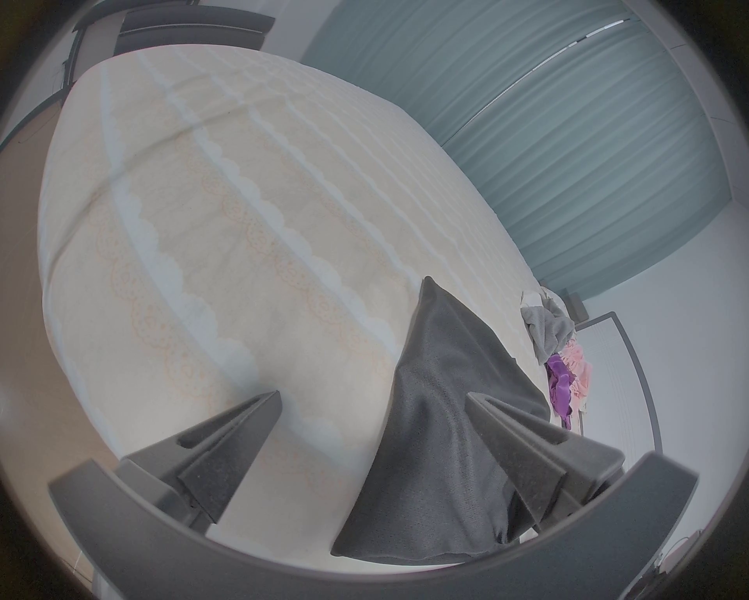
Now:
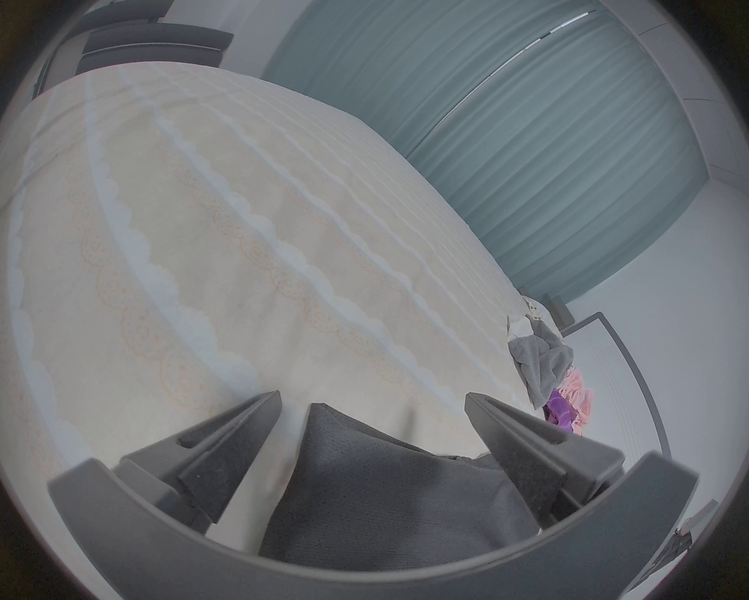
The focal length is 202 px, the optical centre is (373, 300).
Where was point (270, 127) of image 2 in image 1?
[359, 125]
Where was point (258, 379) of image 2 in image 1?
[404, 262]
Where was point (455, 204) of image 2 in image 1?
[484, 195]
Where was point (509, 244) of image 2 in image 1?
[533, 237]
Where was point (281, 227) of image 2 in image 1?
[394, 198]
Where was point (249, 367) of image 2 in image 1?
[400, 256]
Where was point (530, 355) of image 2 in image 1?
[537, 319]
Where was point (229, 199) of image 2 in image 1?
[367, 177]
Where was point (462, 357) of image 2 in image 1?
[486, 295]
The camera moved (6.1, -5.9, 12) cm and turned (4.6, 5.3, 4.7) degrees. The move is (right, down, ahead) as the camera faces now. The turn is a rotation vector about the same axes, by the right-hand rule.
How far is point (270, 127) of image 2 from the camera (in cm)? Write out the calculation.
In image 1: (359, 125)
Lens distortion: too large to triangulate
Depth ≈ 20.7 cm
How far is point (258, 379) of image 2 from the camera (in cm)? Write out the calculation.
In image 1: (404, 262)
Lens distortion: too large to triangulate
Depth ≈ 8.0 cm
